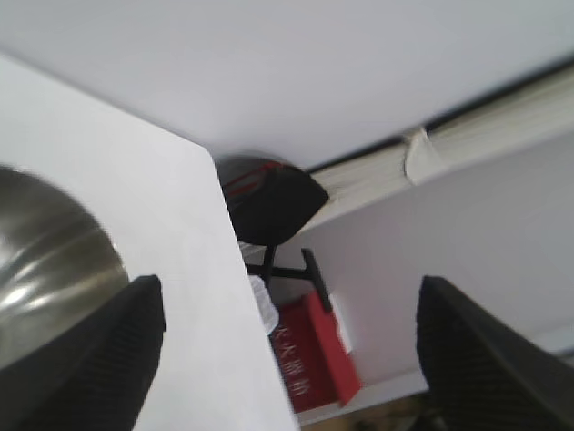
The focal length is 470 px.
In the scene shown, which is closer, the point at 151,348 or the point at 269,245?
the point at 151,348

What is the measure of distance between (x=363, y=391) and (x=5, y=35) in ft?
6.28

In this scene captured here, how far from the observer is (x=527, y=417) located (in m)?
0.07

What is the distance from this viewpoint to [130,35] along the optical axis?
0.57 m

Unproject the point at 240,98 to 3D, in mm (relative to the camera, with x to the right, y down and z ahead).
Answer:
(-78, -197, 792)

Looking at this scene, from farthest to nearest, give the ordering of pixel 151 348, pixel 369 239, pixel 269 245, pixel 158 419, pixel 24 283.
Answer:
1. pixel 369 239
2. pixel 269 245
3. pixel 158 419
4. pixel 24 283
5. pixel 151 348

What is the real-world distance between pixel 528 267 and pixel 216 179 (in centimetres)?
133.9

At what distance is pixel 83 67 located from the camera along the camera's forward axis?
1.973 ft

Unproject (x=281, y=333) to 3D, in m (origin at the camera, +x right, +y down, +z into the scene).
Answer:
(-0.023, 0.503, 2.034)

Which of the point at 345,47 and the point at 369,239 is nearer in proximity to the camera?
the point at 345,47

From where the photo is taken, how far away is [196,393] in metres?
0.59

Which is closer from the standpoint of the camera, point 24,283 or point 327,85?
point 24,283

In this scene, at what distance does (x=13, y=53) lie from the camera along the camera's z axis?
1.789 ft

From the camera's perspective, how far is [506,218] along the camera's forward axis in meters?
1.76

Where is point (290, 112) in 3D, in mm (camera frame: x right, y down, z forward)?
(7, -197, 897)

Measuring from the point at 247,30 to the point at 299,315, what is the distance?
151.6 cm

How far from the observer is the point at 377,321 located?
2014mm

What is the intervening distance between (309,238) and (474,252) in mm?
679

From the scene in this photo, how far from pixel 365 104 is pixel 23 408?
0.95m

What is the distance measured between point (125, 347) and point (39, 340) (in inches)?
14.38

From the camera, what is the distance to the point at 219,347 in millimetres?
690

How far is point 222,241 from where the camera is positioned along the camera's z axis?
85.0 centimetres

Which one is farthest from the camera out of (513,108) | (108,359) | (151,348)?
(513,108)
